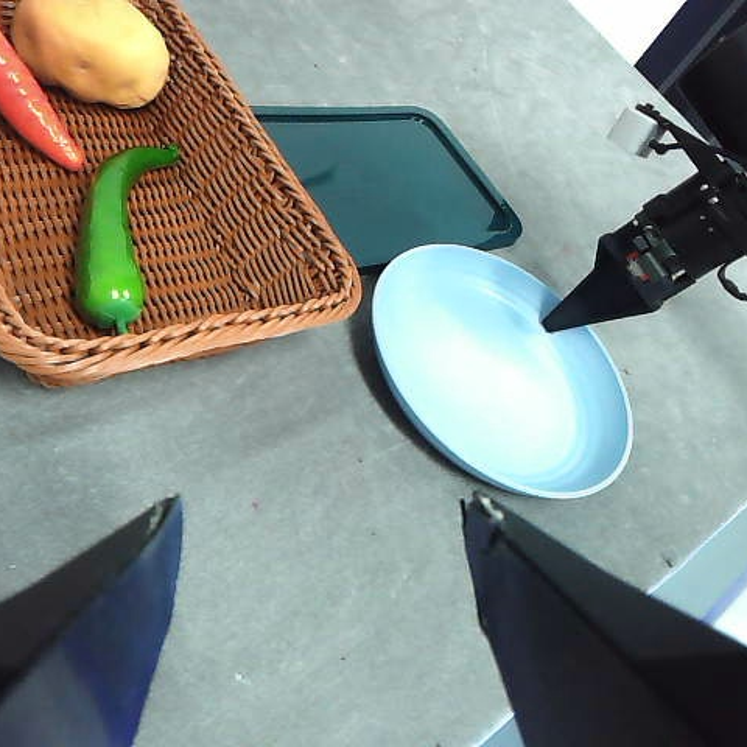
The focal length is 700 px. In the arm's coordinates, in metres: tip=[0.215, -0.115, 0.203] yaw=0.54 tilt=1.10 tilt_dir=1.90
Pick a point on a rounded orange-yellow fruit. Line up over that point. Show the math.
Rounded orange-yellow fruit: pixel (94, 47)
Where the gripper would land: below the picture
Offset right in the picture: about -0.096 m
Offset up in the picture: about 0.342 m
Picture right, in the arm's axes = (cos(yaw), sin(yaw)) = (cos(0.54), sin(0.54)) = (0.858, 0.514)
Picture up, in the arm's axes = (-sin(yaw), cos(yaw)) = (-0.514, 0.858)
Move = offset right * picture right + offset up * picture up = -0.096 * (0.858, 0.514) + 0.342 * (-0.514, 0.858) = (-0.258, 0.244) m
New position = tip + move = (0.215, -0.115) + (-0.258, 0.244) = (-0.043, 0.129) m
Length of the move = sqrt((-0.258)^2 + 0.244^2) = 0.355 m
Lined up before the move (within 0.02 m)? 0.355 >= 0.02, so no
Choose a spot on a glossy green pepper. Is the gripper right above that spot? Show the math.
Glossy green pepper: pixel (108, 234)
Where the gripper would land: below the picture
Offset right in the picture: about -0.060 m
Offset up in the picture: about 0.218 m
Picture right, in the arm's axes = (cos(yaw), sin(yaw)) = (cos(0.54), sin(0.54)) = (0.858, 0.514)
Picture up, in the arm's axes = (-sin(yaw), cos(yaw)) = (-0.514, 0.858)
Move = offset right * picture right + offset up * picture up = -0.060 * (0.858, 0.514) + 0.218 * (-0.514, 0.858) = (-0.164, 0.156) m
New position = tip + move = (0.215, -0.115) + (-0.164, 0.156) = (0.051, 0.041) m
Length of the move = sqrt((-0.164)^2 + 0.156^2) = 0.226 m
Lined up (within 0.02 m)? 0.226 >= 0.02, so no
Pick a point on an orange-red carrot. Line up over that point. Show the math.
Orange-red carrot: pixel (5, 70)
Where the gripper would land: below the picture
Offset right in the picture: about -0.132 m
Offset up in the picture: about 0.303 m
Picture right, in the arm's axes = (cos(yaw), sin(yaw)) = (cos(0.54), sin(0.54)) = (0.858, 0.514)
Picture up, in the arm's axes = (-sin(yaw), cos(yaw)) = (-0.514, 0.858)
Move = offset right * picture right + offset up * picture up = -0.132 * (0.858, 0.514) + 0.303 * (-0.514, 0.858) = (-0.269, 0.192) m
New position = tip + move = (0.215, -0.115) + (-0.269, 0.192) = (-0.054, 0.077) m
Length of the move = sqrt((-0.269)^2 + 0.192^2) = 0.330 m
Lined up before the move (within 0.02 m)? 0.330 >= 0.02, so no
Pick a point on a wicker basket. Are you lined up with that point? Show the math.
Wicker basket: pixel (207, 333)
Where the gripper would land: below the picture
Offset right in the picture: about -0.007 m
Offset up in the picture: about 0.153 m
Picture right, in the arm's axes = (cos(yaw), sin(yaw)) = (cos(0.54), sin(0.54)) = (0.858, 0.514)
Picture up, in the arm's axes = (-sin(yaw), cos(yaw)) = (-0.514, 0.858)
Move = offset right * picture right + offset up * picture up = -0.007 * (0.858, 0.514) + 0.153 * (-0.514, 0.858) = (-0.085, 0.128) m
New position = tip + move = (0.215, -0.115) + (-0.085, 0.128) = (0.130, 0.013) m
Length of the move = sqrt((-0.085)^2 + 0.128^2) = 0.154 m
Lined up (within 0.02 m)? 0.154 >= 0.02, so no
